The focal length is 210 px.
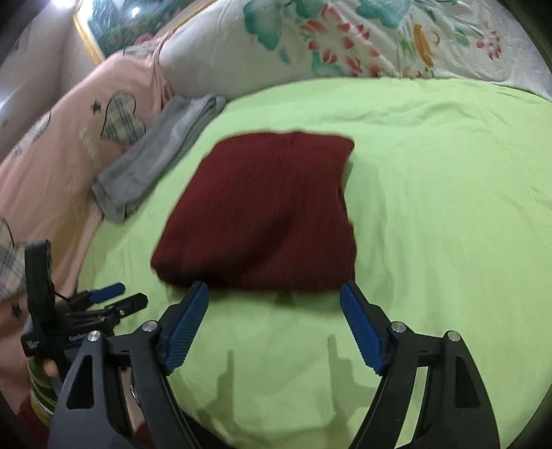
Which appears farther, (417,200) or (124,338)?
(417,200)

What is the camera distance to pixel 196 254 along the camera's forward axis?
19.1cm

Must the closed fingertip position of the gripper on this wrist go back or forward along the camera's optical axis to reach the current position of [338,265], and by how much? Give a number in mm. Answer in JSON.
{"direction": "forward", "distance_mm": 23}

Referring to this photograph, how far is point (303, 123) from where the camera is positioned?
0.382 metres

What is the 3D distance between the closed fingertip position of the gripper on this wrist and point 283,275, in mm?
41

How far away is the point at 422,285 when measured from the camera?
0.484ft

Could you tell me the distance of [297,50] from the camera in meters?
0.410

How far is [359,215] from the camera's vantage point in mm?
225

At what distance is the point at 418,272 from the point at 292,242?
0.391 feet

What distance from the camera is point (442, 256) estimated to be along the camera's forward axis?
15.2 cm

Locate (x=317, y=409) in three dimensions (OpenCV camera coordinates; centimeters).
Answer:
(3.4, 14.0, 12.0)

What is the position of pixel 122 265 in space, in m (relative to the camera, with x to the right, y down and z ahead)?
(-0.286, 0.068, 0.329)

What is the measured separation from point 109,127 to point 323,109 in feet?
2.054

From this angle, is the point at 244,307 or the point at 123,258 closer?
the point at 244,307

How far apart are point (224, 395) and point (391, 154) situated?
360mm

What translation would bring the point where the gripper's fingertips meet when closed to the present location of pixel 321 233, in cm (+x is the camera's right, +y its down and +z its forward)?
(3.7, -3.3, 3.8)

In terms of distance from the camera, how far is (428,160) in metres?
0.229

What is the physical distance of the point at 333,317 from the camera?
16.6cm

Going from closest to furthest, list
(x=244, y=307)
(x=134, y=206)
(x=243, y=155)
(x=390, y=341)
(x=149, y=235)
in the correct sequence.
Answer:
(x=390, y=341)
(x=244, y=307)
(x=243, y=155)
(x=149, y=235)
(x=134, y=206)

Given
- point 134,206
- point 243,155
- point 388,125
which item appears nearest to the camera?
point 243,155

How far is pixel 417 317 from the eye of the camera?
134 millimetres

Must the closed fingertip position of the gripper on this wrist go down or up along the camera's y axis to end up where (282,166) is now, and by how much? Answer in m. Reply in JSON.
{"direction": "up", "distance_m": 0.102}

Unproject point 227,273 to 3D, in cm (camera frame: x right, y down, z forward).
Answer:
(-4.2, 4.0, 18.9)

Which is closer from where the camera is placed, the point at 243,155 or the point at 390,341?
the point at 390,341

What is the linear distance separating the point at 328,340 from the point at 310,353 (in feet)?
0.062

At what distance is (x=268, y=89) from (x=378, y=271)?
1.893ft

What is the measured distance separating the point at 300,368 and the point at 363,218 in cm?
16.4
